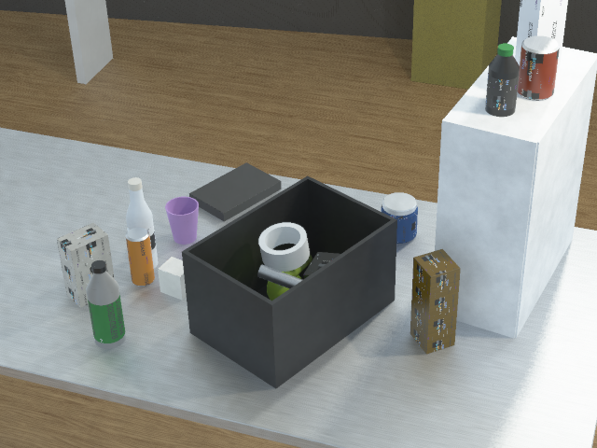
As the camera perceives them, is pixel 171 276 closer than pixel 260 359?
No

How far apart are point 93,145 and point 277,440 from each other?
120.6cm

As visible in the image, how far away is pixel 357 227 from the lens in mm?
2493

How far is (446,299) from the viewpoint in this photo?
231.6cm

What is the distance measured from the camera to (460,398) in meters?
2.276

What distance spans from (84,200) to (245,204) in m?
0.418

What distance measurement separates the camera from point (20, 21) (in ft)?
19.493

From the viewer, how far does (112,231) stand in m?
2.771

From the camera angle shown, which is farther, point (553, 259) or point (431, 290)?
point (553, 259)

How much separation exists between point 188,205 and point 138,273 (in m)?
0.245

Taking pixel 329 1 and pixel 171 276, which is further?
pixel 329 1

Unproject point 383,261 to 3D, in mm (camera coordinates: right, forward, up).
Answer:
(183, 2430, -81)

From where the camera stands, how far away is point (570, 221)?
2.622 metres

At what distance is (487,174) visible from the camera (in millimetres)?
2227

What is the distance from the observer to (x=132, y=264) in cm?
255.8

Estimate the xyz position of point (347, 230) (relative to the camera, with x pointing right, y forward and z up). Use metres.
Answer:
(0.109, 2.523, -0.013)

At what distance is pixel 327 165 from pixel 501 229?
2479mm
